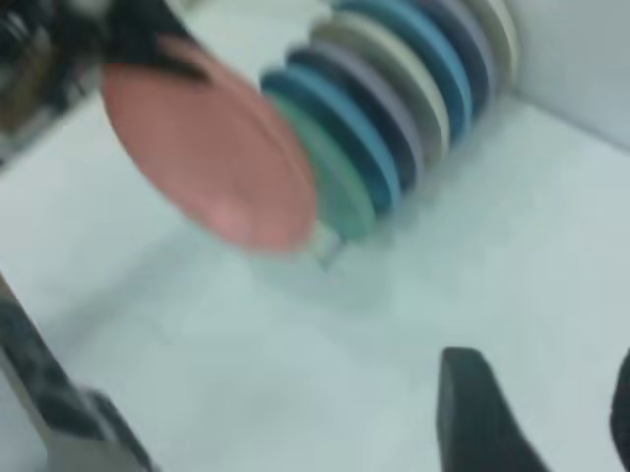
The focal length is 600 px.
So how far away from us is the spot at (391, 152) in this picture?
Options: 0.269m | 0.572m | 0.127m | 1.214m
0.572m
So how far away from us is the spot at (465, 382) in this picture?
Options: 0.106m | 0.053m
0.106m
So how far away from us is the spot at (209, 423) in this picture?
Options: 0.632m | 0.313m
0.632m
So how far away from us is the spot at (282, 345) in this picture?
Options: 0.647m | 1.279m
0.647m
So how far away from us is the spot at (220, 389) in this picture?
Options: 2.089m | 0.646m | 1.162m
0.646m
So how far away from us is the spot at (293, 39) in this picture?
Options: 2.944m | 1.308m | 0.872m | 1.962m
0.872m
